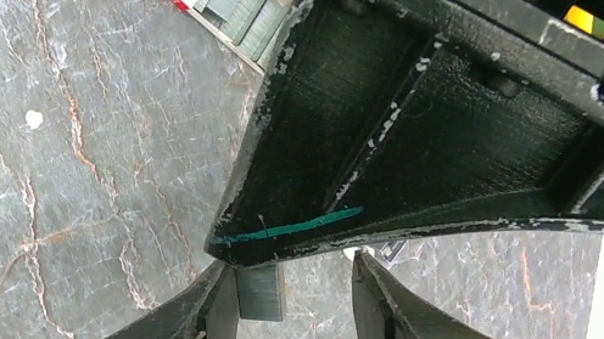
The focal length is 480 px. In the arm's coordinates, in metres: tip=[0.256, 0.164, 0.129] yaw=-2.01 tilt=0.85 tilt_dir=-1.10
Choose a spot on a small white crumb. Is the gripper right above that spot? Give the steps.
Small white crumb: pixel (34, 118)
Going straight down, the gripper lands at: (164, 195)
Error right in the picture ~ -0.054 m
Error up in the picture ~ 0.042 m
Picture right, in the arm's axes = (cos(yaw), sin(yaw)) = (cos(-2.01), sin(-2.01)) = (-0.425, -0.905)
Picture up, in the arm's axes = (-sin(yaw), cos(yaw)) = (0.905, -0.425)
Move = error right * picture right + error up * picture up = -0.054 * (-0.425, -0.905) + 0.042 * (0.905, -0.425) = (0.061, 0.031) m
New position = tip + move = (0.256, 0.164) + (0.061, 0.031) = (0.317, 0.195) m
Distance to move = sqrt(0.061**2 + 0.031**2) = 0.068 m
Lined up (within 0.02 m)? 0.068 >= 0.02, so no
